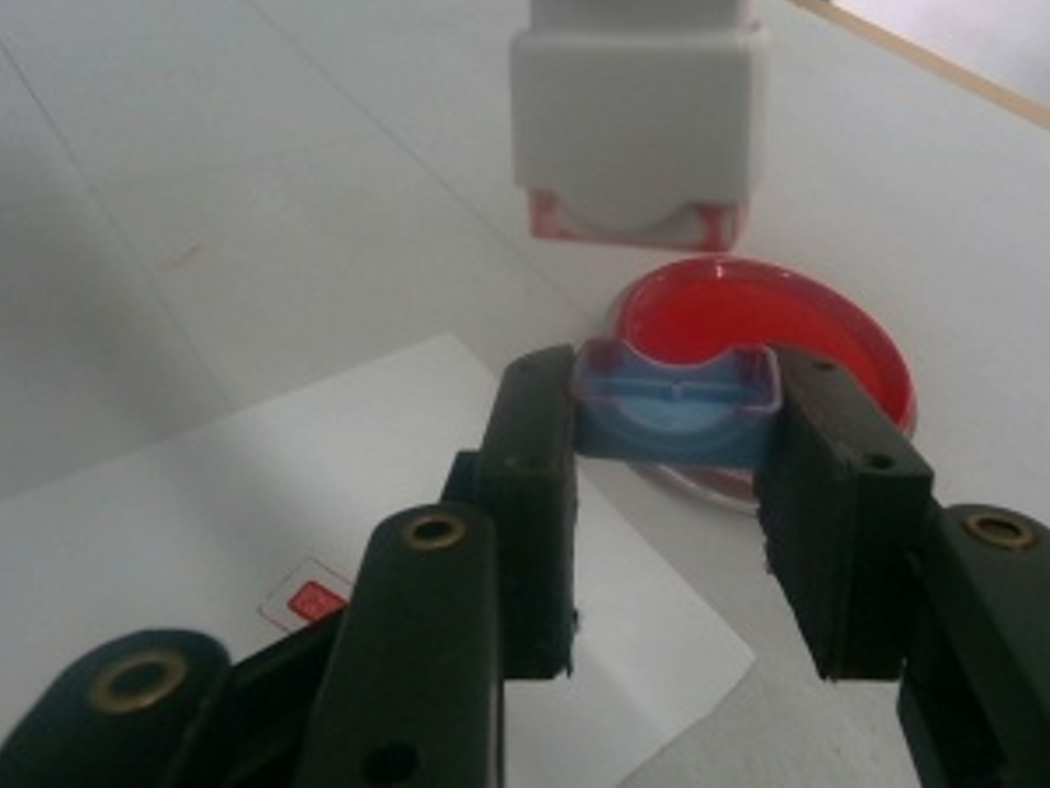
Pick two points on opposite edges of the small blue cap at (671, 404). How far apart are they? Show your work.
Actual size ≈ 2.2 cm
Endpoints: (574, 398), (780, 411)
Apparent size = sqrt((780 - 574)^2 + (411 - 398)^2) = 206 px
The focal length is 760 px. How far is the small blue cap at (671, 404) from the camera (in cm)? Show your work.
Depth = focal length * actual size / apparent size = 760 * 2.2 / 206 = 8.1 cm
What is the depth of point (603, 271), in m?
0.226
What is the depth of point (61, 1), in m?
0.290
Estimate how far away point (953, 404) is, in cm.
20.9
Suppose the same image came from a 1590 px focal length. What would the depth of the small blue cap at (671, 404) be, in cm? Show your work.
Depth = focal length * actual size / apparent size = 1590 * 2.2 / 206 = 17.0 cm
